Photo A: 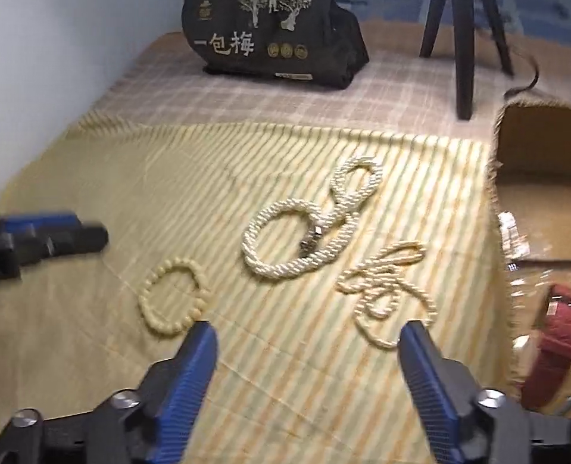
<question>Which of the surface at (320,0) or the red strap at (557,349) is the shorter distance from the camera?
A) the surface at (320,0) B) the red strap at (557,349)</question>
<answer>B</answer>
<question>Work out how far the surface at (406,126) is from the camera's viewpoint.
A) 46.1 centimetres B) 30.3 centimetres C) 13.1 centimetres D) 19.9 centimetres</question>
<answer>B</answer>
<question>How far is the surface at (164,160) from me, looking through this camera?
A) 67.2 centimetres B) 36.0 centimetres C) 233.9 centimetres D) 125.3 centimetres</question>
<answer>B</answer>
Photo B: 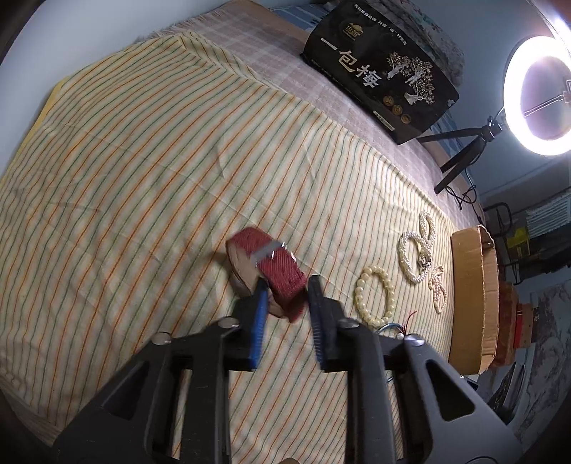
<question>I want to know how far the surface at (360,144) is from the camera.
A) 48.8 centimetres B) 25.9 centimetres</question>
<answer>B</answer>
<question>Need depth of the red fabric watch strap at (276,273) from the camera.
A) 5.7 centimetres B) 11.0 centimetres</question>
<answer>B</answer>
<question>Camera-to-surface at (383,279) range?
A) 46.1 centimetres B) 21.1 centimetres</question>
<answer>B</answer>
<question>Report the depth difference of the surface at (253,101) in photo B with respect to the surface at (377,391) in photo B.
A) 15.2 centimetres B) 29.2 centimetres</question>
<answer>A</answer>
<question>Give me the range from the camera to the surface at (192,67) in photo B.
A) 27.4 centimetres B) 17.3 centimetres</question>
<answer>B</answer>
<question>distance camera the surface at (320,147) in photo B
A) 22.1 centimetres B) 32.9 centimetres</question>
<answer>A</answer>
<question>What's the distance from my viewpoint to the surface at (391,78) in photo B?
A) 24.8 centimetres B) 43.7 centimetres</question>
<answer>A</answer>
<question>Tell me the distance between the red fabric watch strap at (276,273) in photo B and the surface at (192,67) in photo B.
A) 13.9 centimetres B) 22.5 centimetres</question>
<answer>B</answer>
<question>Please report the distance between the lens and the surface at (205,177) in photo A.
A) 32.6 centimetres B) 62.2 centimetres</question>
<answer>A</answer>
